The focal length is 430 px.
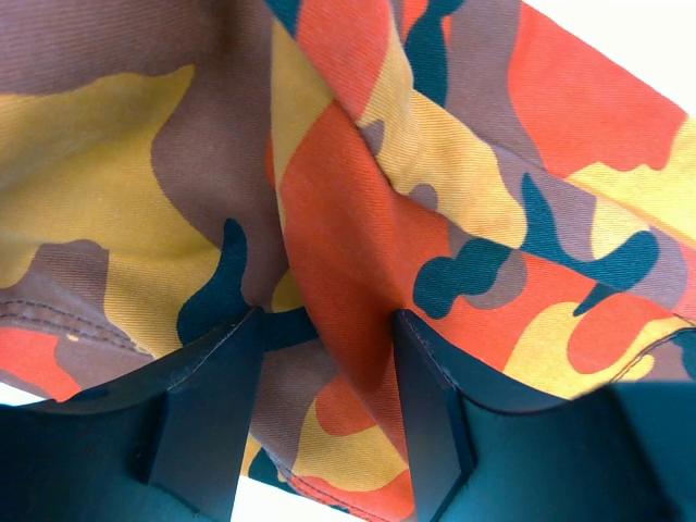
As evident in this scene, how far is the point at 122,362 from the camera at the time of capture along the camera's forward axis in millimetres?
143

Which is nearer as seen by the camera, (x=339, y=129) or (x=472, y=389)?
(x=472, y=389)

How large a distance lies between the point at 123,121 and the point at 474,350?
0.450 ft

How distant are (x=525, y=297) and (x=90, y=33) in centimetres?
15.4

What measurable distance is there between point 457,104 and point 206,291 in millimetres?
98

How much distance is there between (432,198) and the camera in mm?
136

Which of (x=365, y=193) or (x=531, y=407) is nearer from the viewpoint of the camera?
(x=531, y=407)

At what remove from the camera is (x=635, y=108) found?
5.31 inches

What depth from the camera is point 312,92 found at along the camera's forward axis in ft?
0.380

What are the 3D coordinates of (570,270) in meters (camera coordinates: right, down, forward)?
(0.081, 0.001, 0.150)

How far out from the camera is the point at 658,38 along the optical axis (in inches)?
5.06

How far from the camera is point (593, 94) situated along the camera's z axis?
132 millimetres

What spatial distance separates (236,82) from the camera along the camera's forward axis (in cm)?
11.9

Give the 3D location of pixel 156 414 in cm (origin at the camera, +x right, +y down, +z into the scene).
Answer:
(-3.0, 2.4, 6.8)

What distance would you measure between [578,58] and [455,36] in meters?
0.040

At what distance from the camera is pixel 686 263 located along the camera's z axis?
0.151m

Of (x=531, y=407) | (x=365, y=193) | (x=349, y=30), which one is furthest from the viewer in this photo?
(x=365, y=193)

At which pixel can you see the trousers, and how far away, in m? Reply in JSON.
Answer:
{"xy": [337, 228], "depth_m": 0.128}
